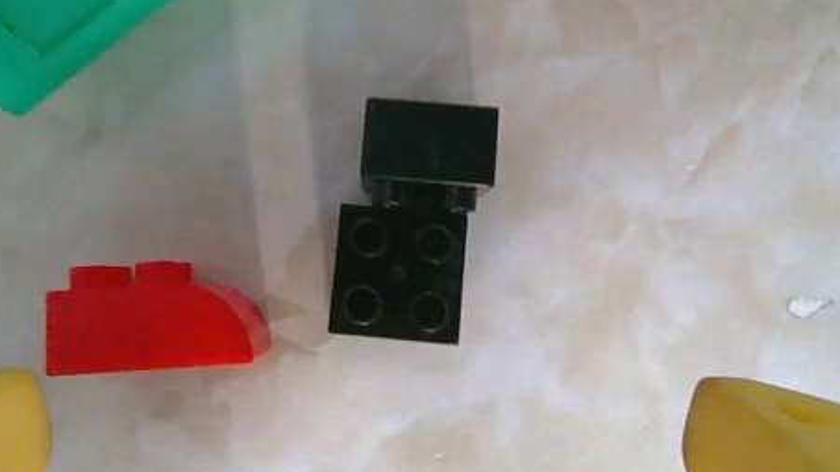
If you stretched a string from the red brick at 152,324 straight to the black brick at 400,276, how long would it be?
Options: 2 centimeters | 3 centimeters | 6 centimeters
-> 6 centimeters
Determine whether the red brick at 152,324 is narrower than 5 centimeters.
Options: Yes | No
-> Yes
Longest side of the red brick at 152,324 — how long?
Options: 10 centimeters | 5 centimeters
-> 5 centimeters
